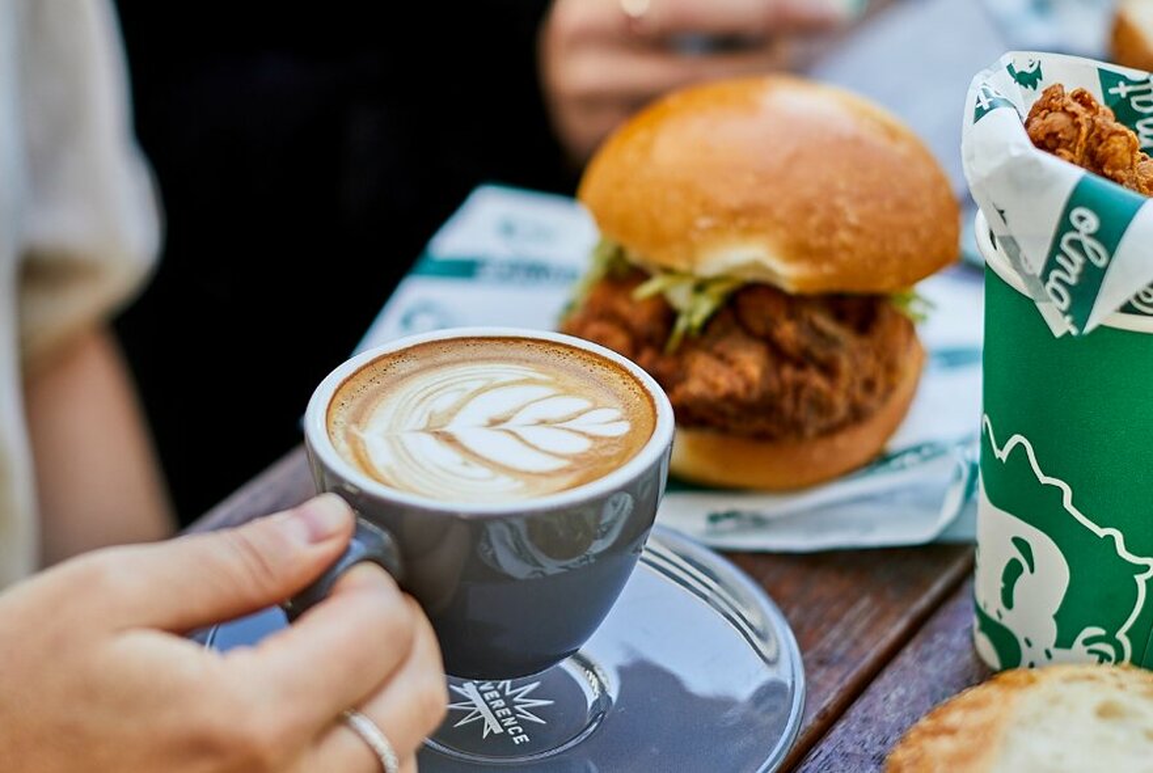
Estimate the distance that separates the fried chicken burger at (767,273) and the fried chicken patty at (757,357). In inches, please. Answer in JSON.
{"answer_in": 1.0}

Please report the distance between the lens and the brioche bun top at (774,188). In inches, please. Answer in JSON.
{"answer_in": 21.3}

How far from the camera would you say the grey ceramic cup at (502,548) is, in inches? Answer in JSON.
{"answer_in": 14.9}

